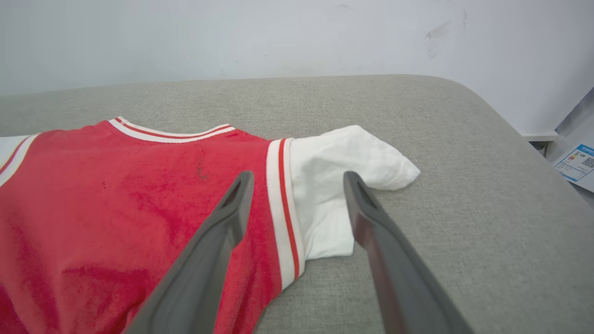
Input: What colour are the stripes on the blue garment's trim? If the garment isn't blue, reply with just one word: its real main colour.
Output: Red
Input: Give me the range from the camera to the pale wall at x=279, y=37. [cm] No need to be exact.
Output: 47
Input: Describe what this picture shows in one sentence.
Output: A red garment with white sections and striped trim lies on a grey surface in front of a pale wall, with two dark gripper fingers in the foreground.
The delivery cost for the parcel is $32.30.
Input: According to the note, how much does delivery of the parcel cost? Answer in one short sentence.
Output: The delivery costs $32.30.
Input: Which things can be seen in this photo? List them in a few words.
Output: Garment, grey surface, wall, gripper fingers, label
